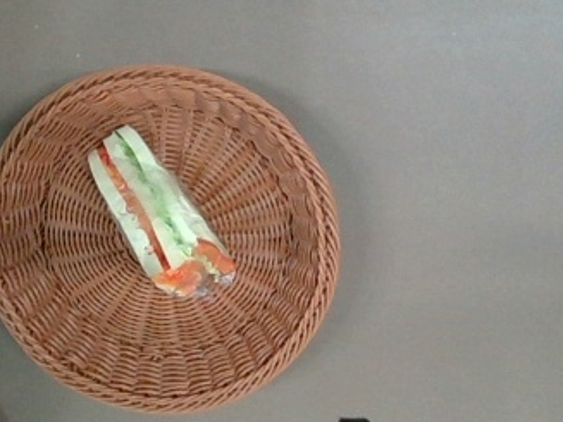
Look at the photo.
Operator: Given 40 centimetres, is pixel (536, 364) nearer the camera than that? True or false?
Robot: False
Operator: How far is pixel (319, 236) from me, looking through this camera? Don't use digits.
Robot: Fifty-four centimetres
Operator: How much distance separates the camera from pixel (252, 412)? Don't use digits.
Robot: Sixty-three centimetres
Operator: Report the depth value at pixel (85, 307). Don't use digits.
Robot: Fifty-nine centimetres
